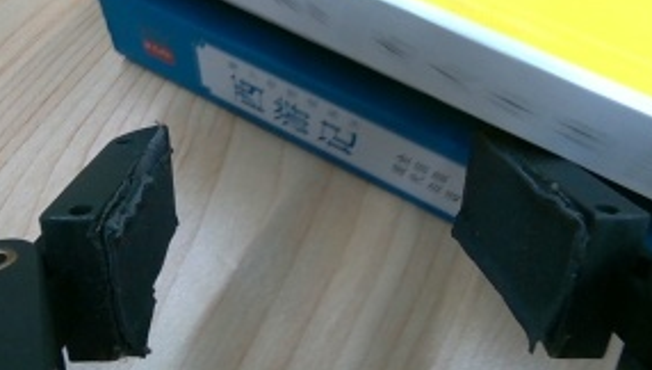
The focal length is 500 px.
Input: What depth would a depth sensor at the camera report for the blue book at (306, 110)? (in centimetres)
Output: Roughly 12.4 centimetres
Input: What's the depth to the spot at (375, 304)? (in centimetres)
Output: Roughly 12.1 centimetres
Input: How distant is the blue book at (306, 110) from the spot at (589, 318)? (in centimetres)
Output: Roughly 7.6 centimetres
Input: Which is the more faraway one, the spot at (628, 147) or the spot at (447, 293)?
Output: The spot at (447, 293)
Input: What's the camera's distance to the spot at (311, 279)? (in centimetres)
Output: Roughly 12.3 centimetres
